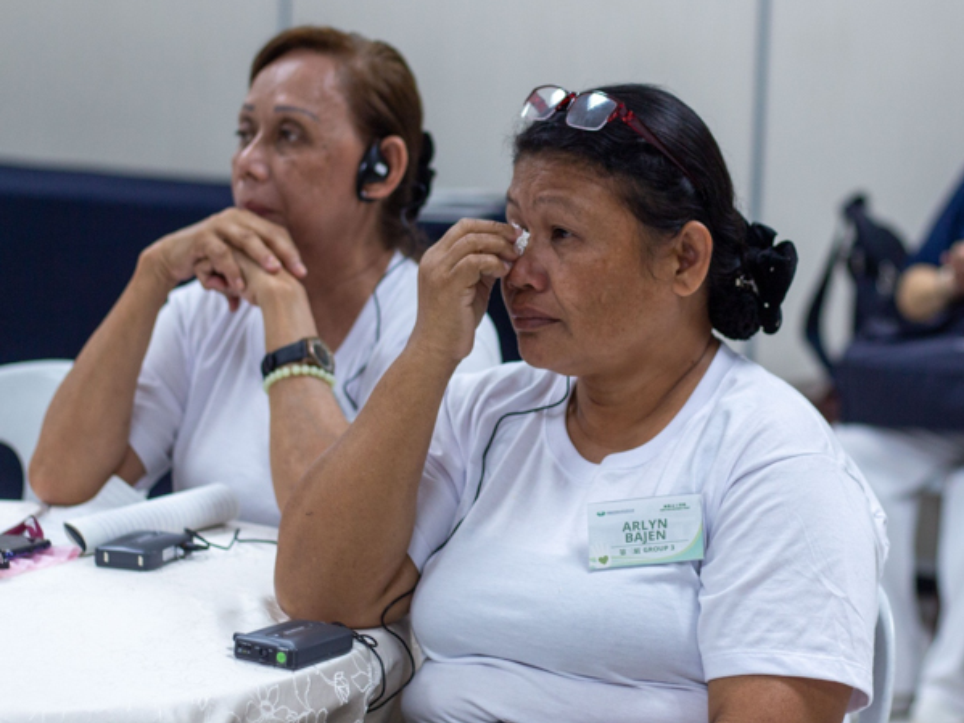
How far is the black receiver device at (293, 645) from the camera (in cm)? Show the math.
Edges: (234, 648), (353, 641)
Real size ≈ 9.8 cm
Apparent size = sqrt((353 - 234)^2 + (648 - 641)^2) = 119 px
Focal length ≈ 3070 px
Distance from the camera = focal length * real size / apparent size = 3070 * 9.8 / 119 = 252.8 cm
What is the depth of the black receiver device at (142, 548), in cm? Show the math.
Edges: (94, 550), (186, 550)
Real size ≈ 8.0 cm
Apparent size = 186 - 94 = 92 px
Distance from the camera = focal length * real size / apparent size = 3070 * 8.0 / 92 = 267.0 cm
